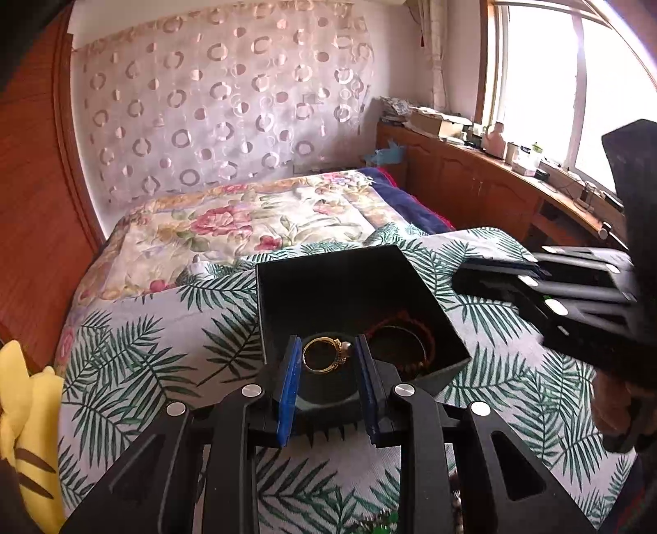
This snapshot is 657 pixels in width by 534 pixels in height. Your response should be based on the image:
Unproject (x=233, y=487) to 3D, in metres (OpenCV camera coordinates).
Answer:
(-0.021, 0.047, 0.040)

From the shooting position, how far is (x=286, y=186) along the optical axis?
119.9cm

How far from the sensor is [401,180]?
1.754m

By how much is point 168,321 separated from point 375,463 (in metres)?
0.232

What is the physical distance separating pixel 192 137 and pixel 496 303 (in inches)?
77.79

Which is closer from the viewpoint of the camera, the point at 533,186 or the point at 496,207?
the point at 533,186

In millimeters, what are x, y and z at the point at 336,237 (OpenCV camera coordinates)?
(27, -144, 848)

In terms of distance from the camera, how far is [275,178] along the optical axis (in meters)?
1.913

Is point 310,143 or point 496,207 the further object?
point 310,143

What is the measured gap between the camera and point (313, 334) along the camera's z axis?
0.712 feet

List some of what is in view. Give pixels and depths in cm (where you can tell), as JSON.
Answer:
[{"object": "red bead bracelet", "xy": [405, 323]}, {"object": "gold ring", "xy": [325, 354]}, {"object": "palm-leaf bedspread", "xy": [136, 362], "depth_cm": 18.3}, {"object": "open black box", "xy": [329, 284], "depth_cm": 22.6}]

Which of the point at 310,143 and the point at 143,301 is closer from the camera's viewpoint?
the point at 143,301

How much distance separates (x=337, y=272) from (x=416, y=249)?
0.489 ft

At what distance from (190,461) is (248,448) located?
22 millimetres

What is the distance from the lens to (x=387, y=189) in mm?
1183

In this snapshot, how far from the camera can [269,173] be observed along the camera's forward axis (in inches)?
73.38

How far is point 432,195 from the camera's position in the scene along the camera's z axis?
1.587m

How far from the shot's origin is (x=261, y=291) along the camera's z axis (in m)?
0.194
